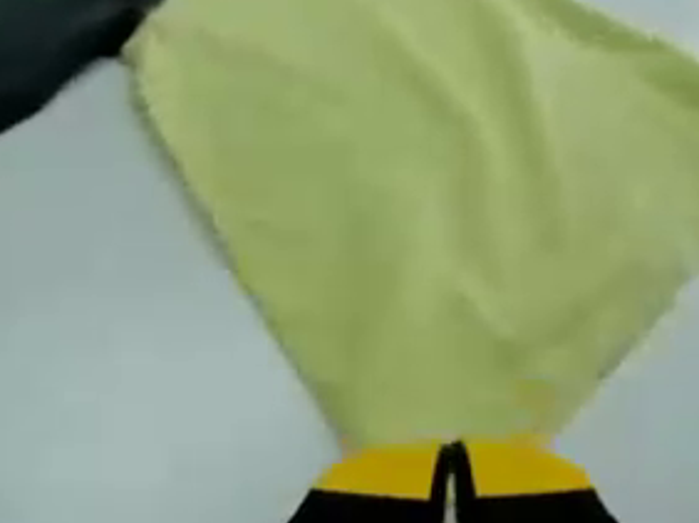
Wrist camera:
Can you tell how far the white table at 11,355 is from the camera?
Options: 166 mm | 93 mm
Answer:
166 mm
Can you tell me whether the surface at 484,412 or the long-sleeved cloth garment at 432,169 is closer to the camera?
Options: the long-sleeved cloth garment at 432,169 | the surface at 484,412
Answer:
the surface at 484,412
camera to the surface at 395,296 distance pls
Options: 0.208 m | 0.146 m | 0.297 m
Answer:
0.208 m
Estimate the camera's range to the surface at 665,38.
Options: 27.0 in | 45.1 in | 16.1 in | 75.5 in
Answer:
16.1 in
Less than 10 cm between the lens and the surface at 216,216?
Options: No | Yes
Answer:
No
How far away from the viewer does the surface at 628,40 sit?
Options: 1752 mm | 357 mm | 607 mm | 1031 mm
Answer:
357 mm
